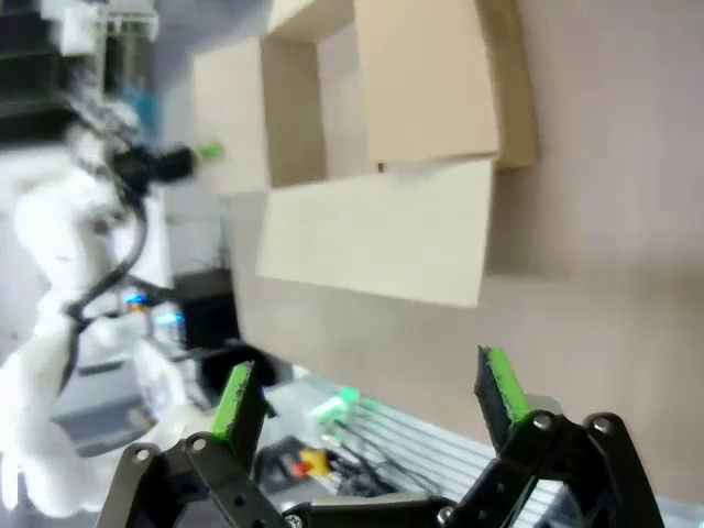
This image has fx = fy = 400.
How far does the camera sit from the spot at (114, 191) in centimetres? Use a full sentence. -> The spot at (114, 191) has a depth from the camera of 51.1 cm.
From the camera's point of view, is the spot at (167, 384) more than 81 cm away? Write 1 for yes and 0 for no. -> 1
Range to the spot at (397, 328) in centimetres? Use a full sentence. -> The distance from the camera to the spot at (397, 328) is 57.4 cm.
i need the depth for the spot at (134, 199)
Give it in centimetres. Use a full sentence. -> In this image, the depth of the spot at (134, 199) is roughly 54.3 cm.
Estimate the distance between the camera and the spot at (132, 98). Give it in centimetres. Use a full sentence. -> Measured from the camera, the spot at (132, 98) is 341.4 cm away.
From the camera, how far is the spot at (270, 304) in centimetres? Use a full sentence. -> The picture puts the spot at (270, 304) at a depth of 83.0 cm.
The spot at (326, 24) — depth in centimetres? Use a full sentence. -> The distance between the camera and the spot at (326, 24) comes out to 51.9 cm.
